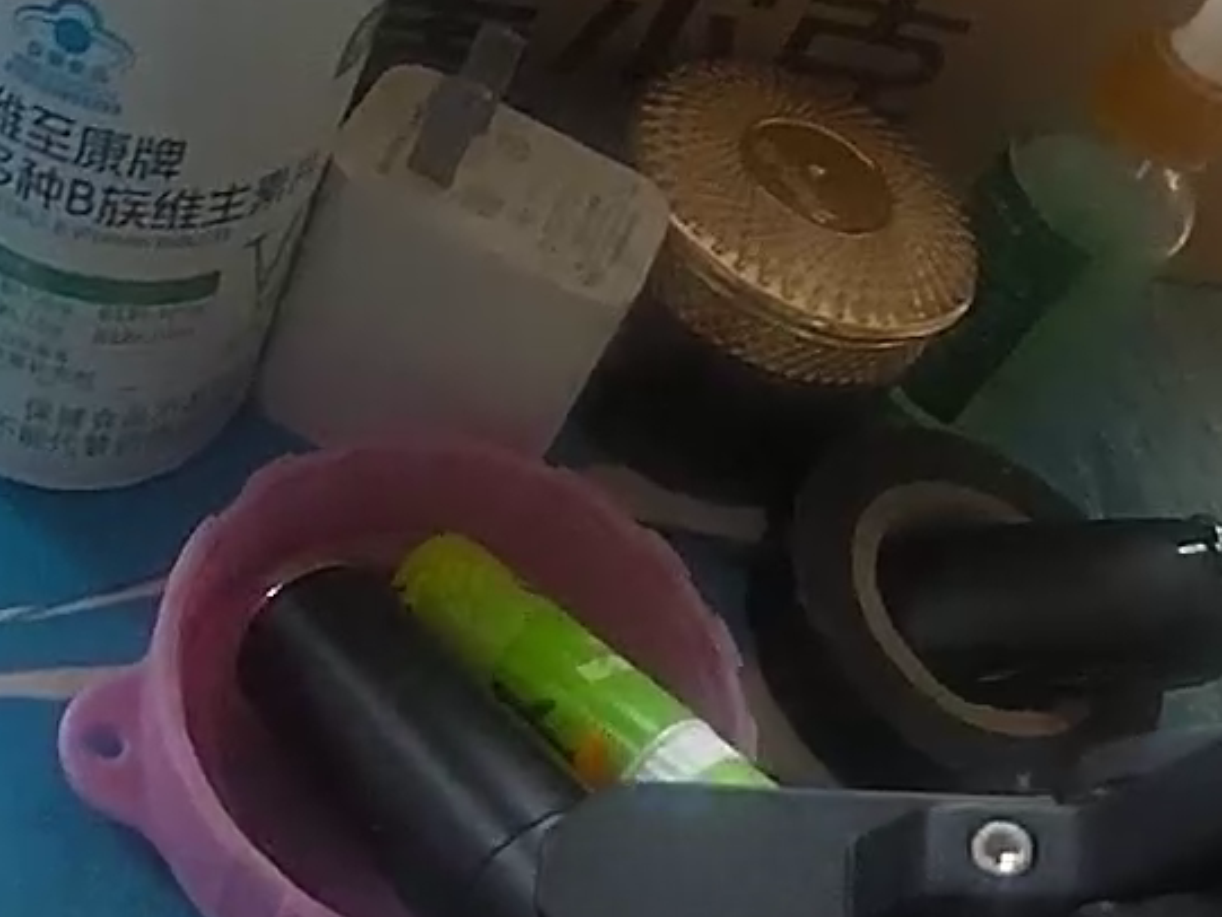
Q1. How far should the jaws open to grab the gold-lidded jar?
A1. 5.6 cm.

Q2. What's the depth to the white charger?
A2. 19.8 cm.

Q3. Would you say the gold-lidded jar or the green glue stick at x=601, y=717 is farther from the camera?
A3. The gold-lidded jar.

